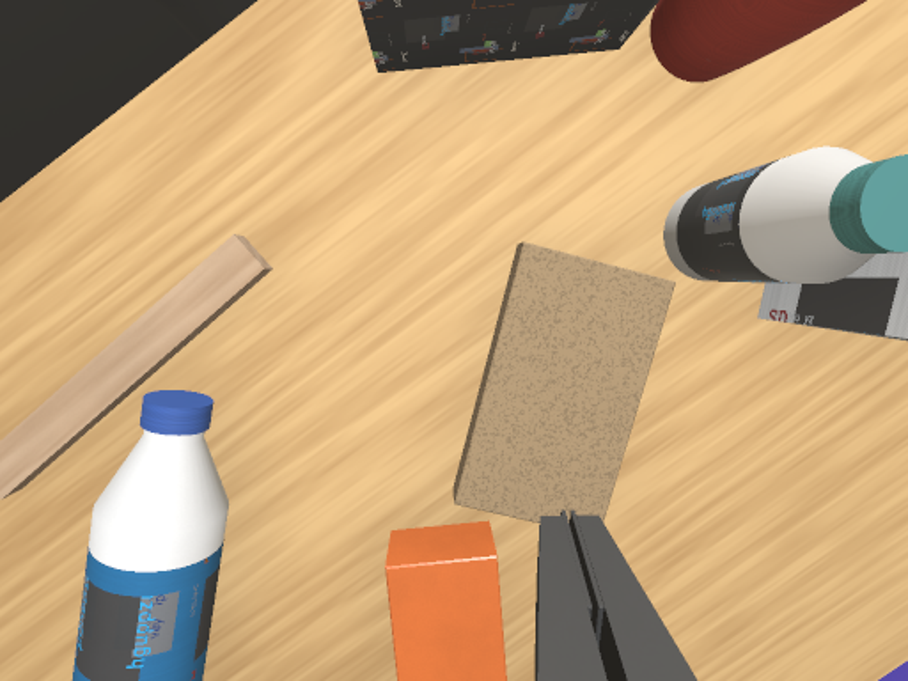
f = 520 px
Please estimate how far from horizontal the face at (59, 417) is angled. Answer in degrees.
about 0 deg
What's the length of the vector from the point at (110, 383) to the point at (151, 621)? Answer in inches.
about 4.5 inches
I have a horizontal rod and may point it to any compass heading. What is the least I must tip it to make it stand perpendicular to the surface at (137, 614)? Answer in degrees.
about 77 deg
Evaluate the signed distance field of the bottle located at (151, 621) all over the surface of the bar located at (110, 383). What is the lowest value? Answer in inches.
about 0.6 inches
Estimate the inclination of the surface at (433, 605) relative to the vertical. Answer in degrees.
about 90 deg
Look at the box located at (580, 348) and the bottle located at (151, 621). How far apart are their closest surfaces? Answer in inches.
about 4.5 inches
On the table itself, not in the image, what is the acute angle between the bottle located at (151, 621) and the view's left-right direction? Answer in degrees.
about 79 deg
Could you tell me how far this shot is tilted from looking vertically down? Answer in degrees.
about 8 deg
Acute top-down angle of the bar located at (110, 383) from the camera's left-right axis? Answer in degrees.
about 40 deg
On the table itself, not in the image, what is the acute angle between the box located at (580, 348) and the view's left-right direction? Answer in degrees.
about 76 deg
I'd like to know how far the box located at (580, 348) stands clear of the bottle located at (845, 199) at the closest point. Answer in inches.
about 0.5 inches
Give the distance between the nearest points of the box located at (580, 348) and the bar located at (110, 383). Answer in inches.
about 4.7 inches
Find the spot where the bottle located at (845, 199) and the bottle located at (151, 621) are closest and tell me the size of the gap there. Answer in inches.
about 9.5 inches
